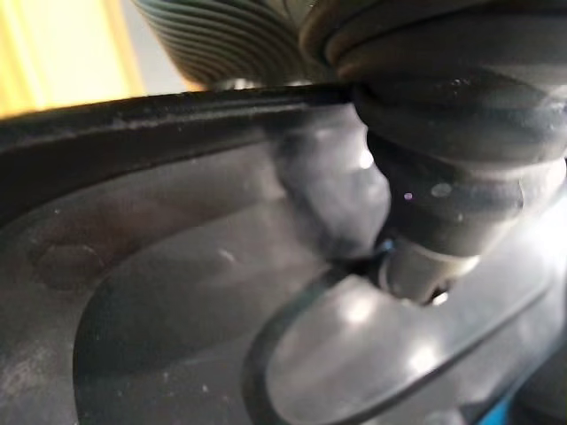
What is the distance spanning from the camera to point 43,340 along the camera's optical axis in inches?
2.61

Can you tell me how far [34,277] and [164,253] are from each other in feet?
0.086

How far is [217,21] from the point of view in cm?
6.5

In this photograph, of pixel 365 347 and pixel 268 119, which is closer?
pixel 268 119

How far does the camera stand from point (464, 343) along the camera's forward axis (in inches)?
6.16

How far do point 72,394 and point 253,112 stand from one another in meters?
0.095

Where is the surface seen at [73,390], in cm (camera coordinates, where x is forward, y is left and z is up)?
(7.8, 6.4, -5.0)

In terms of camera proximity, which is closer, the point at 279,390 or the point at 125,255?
the point at 125,255

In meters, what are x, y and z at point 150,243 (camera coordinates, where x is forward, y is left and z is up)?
(0.064, 0.034, -0.006)

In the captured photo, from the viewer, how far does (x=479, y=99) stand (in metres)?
0.052

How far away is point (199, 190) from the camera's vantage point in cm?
6.7

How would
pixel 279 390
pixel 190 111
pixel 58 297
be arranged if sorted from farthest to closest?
pixel 279 390, pixel 58 297, pixel 190 111

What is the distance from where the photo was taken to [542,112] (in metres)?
0.047

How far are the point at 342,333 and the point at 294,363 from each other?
2.3 centimetres

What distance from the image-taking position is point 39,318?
0.062 m

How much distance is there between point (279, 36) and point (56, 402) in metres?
0.111

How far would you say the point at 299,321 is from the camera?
9.3cm
